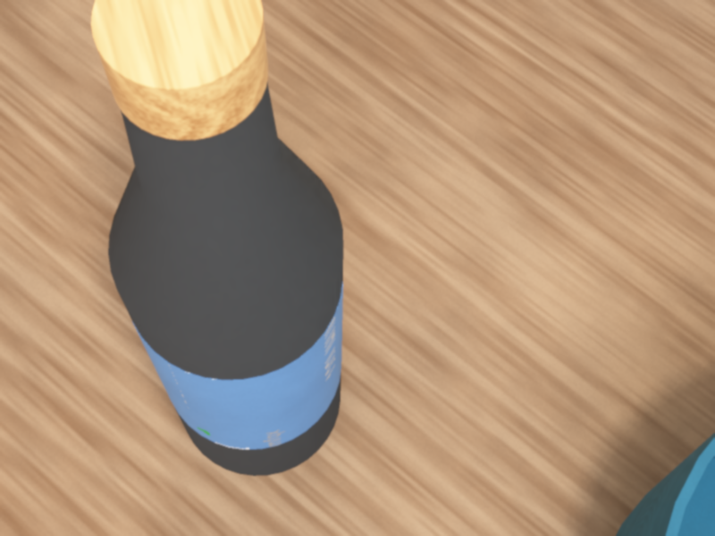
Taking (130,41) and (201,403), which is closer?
(130,41)

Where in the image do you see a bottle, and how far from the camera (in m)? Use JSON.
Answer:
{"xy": [222, 234], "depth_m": 0.231}

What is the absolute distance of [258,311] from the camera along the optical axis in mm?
252

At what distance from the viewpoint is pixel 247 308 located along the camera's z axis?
0.821ft

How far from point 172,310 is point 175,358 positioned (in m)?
0.03

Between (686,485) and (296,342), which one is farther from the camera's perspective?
(686,485)

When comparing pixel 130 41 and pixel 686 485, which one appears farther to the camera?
pixel 686 485

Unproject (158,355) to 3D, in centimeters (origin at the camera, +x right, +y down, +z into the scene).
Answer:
(-5.3, 2.3, 28.4)

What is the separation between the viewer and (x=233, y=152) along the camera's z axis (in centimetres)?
20.6

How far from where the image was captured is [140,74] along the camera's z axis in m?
0.18

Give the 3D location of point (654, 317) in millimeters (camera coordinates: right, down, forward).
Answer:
(116, 19, 415)

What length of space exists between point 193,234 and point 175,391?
0.312 feet

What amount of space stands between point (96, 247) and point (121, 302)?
0.03 metres

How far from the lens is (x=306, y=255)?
9.94 inches

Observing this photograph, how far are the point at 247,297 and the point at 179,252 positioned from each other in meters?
0.02

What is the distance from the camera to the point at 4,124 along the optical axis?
443 millimetres

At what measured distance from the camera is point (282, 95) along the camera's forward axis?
1.482ft

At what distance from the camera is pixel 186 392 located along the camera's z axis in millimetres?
304
